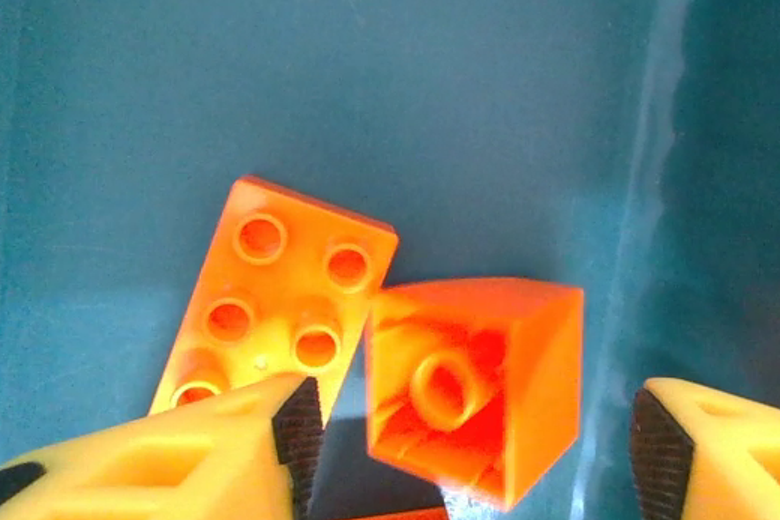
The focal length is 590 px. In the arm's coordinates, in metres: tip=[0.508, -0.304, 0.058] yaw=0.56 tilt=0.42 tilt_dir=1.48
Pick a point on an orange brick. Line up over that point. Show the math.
Orange brick: at (476, 384)
Going straight down, the gripper lands at: (463, 383)
Offset right in the image ~ 0.001 m
Offset up in the image ~ 0.000 m
Image right, in the arm's axes = (cos(yaw), sin(yaw)) = (cos(0.56), sin(0.56)) = (0.847, 0.531)
Image up, in the arm's axes = (-sin(yaw), cos(yaw)) = (-0.531, 0.847)
Move = offset right * image right + offset up * image up = 0.001 * (0.847, 0.531) + 0.000 * (-0.531, 0.847) = (0.001, 0.001) m
New position = tip + move = (0.508, -0.304) + (0.001, 0.001) = (0.509, -0.303) m
Distance to move = sqrt(0.001**2 + 0.001**2) = 0.001 m
Already lined up (within 0.02 m)? 0.001 < 0.02, so yes
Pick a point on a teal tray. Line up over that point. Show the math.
Teal tray: at (446, 6)
Going straight down, the gripper lands at: (463, 383)
Offset right in the image ~ 0.003 m
Offset up in the image ~ 0.068 m
Image right, in the arm's axes = (cos(yaw), sin(yaw)) = (cos(0.56), sin(0.56)) = (0.847, 0.531)
Image up, in the arm's axes = (-sin(yaw), cos(yaw)) = (-0.531, 0.847)
Move = offset right * image right + offset up * image up = 0.003 * (0.847, 0.531) + 0.068 * (-0.531, 0.847) = (-0.034, 0.059) m
New position = tip + move = (0.508, -0.304) + (-0.034, 0.059) = (0.474, -0.245) m
Distance to move = sqrt((-0.034)**2 + 0.059**2) = 0.068 m
Already lined up (within 0.02 m)? 0.068 >= 0.02, so no
